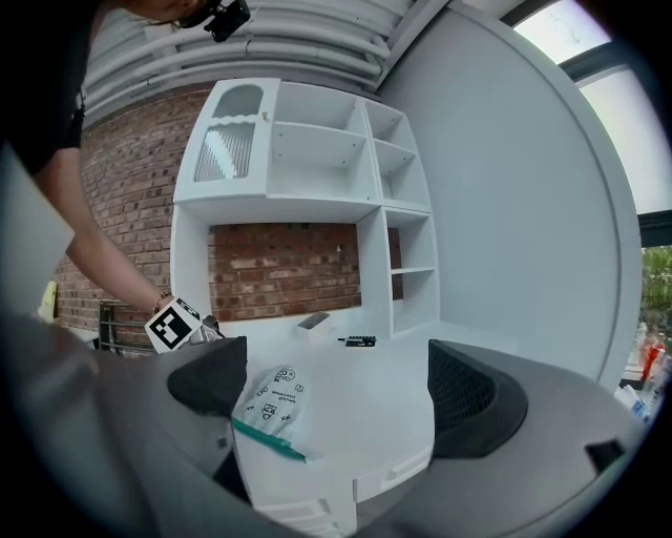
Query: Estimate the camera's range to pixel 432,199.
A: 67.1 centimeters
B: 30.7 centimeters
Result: A: 67.1 centimeters
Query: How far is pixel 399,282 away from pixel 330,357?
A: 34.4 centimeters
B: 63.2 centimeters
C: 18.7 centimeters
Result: B: 63.2 centimeters
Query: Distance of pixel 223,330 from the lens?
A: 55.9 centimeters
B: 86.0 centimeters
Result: A: 55.9 centimeters
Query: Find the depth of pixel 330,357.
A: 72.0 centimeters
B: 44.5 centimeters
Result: B: 44.5 centimeters
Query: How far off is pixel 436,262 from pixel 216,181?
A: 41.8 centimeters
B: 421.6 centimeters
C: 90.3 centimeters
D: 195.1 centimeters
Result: C: 90.3 centimeters
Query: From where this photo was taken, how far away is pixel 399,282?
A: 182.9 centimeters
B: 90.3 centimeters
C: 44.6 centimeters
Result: B: 90.3 centimeters
